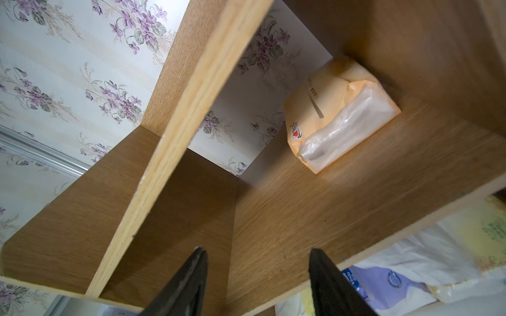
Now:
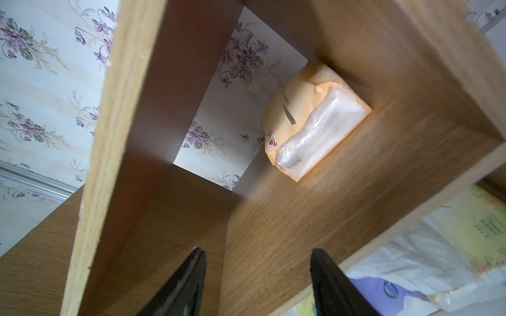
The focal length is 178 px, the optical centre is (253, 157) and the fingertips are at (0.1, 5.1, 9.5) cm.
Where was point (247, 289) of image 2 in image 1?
[260, 269]
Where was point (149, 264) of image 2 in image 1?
[165, 240]
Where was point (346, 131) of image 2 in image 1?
[372, 130]
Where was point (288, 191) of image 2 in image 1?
[305, 182]
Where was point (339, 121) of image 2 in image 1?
[368, 119]
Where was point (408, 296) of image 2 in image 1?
[411, 286]
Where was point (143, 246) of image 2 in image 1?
[159, 222]
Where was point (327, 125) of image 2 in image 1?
[356, 122]
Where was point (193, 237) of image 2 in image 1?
[204, 219]
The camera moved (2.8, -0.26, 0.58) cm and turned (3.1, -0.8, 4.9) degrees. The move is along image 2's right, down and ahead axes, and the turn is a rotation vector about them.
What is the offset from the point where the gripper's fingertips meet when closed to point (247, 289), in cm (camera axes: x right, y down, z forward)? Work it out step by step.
In image 1: (260, 269)
Lens distortion: small
Without the rotation = (260, 269) rotated by (-3.1, 0.8, -4.9) degrees = (273, 282)
Parallax in x = 273 - 247 = 26 px
Pixels from centre = 273 - 253 = 20 px
Depth = (focal length * move right - pixels from centre * move ahead) / parallax = (178 * 2.8 - 20 * 0.58) / 26 = (498.4 - 11.6) / 26 = 486.8 / 26 = 18.7 cm
Right of the camera: about -0.6 cm
Down from the camera: about 13.0 cm
Offset = (right, down, depth) - fingertips = (-0.6, 13.0, 18.7) - (0.1, 5.1, 9.5) = (-0.7, 7.9, 9.2) cm
Between the fingers? no
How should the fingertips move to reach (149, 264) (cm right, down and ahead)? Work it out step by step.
In image 1: (165, 240)
Lens distortion: small
Without the rotation = (165, 240) rotated by (-3.1, 0.8, -4.9) degrees = (174, 259)
Parallax in x = 174 - 149 = 25 px
Pixels from centre = 174 - 253 = -79 px
Depth = (focal length * move right - pixels from centre * move ahead) / parallax = (178 * 2.8 - (-79) * 0.58) / 25 = (498.4 - (-45.82)) / 25 = 544.22 / 25 = 21.8 cm
Right of the camera: about -12.8 cm
Down from the camera: about 12.3 cm
Offset = (right, down, depth) - fingertips = (-12.8, 12.3, 21.8) - (0.1, 5.1, 9.5) = (-12.9, 7.2, 12.3) cm
Between the fingers? no
